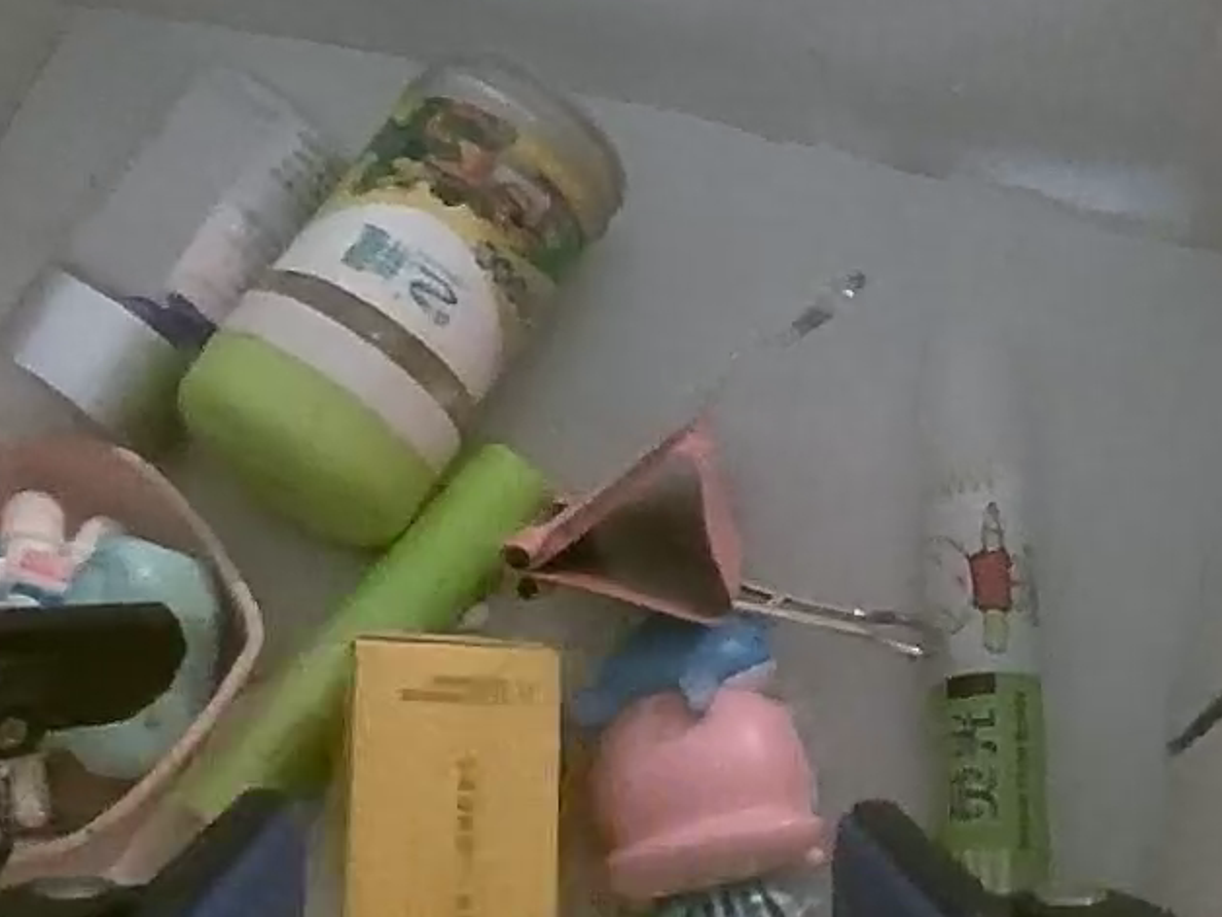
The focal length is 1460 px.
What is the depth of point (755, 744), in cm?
20.9
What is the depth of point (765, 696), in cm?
21.5
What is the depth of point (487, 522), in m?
0.242
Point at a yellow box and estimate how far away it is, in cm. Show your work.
Position in the image: (448, 791)
Edges: (346, 889), (558, 891)
Size in the image = √((558 - 346)² + (891 - 889)²) = 212 px
True size ≈ 3.0 cm
Depth = focal length · true size / size in the image = 1460 · 3.0 / 212 = 20.7 cm
